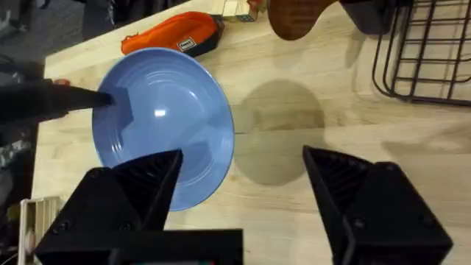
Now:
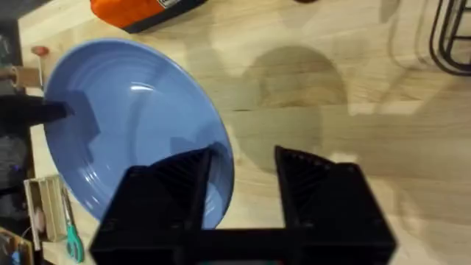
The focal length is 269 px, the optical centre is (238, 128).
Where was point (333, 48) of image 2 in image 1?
[312, 85]
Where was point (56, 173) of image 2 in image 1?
[55, 194]
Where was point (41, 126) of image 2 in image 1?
[49, 150]
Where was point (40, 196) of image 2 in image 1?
[34, 217]
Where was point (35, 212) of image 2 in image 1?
[27, 234]
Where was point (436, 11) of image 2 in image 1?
[384, 61]
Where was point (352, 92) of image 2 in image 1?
[327, 118]
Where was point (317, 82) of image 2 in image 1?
[300, 110]
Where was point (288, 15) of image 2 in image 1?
[278, 60]
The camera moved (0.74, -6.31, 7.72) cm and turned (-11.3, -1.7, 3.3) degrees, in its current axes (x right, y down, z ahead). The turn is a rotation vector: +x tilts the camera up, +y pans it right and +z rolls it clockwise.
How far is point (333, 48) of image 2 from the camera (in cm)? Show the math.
Same point in image 1: (312, 85)
Lens distortion: small
Without the rotation = (312, 85) rotated by (11.3, 1.7, -3.3) degrees = (321, 23)
Disparity in y = 23 - 48 = -25 px
Pixels from centre = 23 - 128 = -105 px
Depth = (focal length · move down - pixels from centre · move ahead) / disparity = (269 · (-6.31) - (-105) · 7.72) / (-25) = (-1697.39 - (-810.6)) / (-25) = -886.79 / (-25) = 35.5 cm
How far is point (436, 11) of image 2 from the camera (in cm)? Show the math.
Same point in image 1: (384, 61)
Lens distortion: small
Without the rotation = (384, 61) rotated by (11.3, 1.7, -3.3) degrees = (400, -11)
Disparity in x = 400 - 436 = -36 px
Pixels from centre = 400 - 238 = 162 px
Depth = (focal length · move right - pixels from centre · move ahead) / disparity = (269 · 0.74 - 162 · 7.72) / (-36) = (199.06 - 1250.64) / (-36) = -1051.58 / (-36) = 29.2 cm
